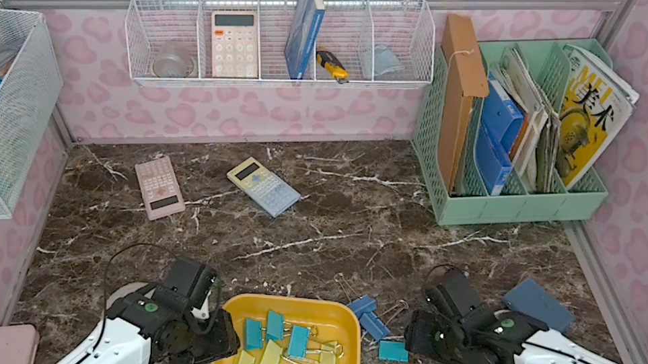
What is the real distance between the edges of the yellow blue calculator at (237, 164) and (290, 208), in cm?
17.0
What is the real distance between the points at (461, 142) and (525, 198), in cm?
22.4
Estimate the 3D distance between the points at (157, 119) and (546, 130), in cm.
85.1
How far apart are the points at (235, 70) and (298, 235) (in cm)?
36.0
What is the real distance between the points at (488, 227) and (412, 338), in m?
0.399
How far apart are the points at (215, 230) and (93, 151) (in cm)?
39.4
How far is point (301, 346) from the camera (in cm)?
88.7
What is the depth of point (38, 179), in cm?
116.7
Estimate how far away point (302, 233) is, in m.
1.060
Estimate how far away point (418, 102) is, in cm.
119.6
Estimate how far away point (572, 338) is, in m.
0.909
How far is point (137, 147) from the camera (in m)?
1.229
